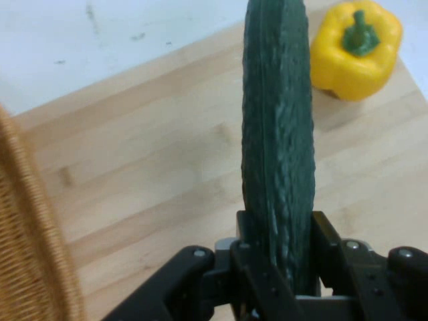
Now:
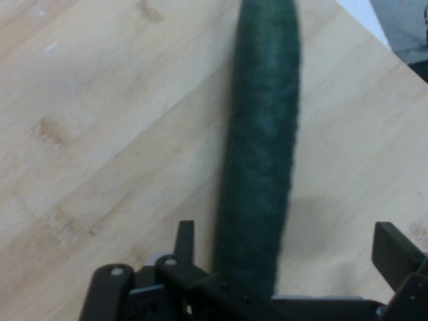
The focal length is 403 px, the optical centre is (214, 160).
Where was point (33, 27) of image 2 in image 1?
[232, 61]
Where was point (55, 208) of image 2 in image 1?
[219, 175]
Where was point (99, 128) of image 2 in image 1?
hidden
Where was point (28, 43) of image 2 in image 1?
[226, 70]
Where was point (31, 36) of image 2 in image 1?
[229, 66]
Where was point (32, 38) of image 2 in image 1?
[229, 68]
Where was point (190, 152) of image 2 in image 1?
hidden
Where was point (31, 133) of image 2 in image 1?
[216, 126]
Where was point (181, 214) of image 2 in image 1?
hidden
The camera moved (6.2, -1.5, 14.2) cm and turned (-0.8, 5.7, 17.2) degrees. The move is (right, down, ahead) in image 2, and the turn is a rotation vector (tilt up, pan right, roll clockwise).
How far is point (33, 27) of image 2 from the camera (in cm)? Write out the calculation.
Same point in image 1: (232, 61)
Lens distortion: small
Without the rotation = (232, 61) rotated by (0.8, -5.7, -17.2) degrees = (161, 60)
Disparity in x = 161 - 33 = 128 px
Pixels from centre = 161 - 214 = -53 px
Depth = (focal length * move right - pixels from centre * move ahead) / disparity = (403 * 6.2 - (-53) * 14.2) / 128 = (2498.6 - (-752.6)) / 128 = 3251.2 / 128 = 25.4 cm
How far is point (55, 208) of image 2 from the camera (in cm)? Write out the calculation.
Same point in image 1: (219, 175)
Lens distortion: small
Without the rotation = (219, 175) rotated by (0.8, -5.7, -17.2) degrees = (183, 173)
Disparity in x = 183 - 55 = 128 px
Pixels from centre = 183 - 214 = -31 px
Depth = (focal length * move right - pixels from centre * move ahead) / disparity = (403 * 6.2 - (-31) * 14.2) / 128 = (2498.6 - (-440.2)) / 128 = 2938.8 / 128 = 23.0 cm
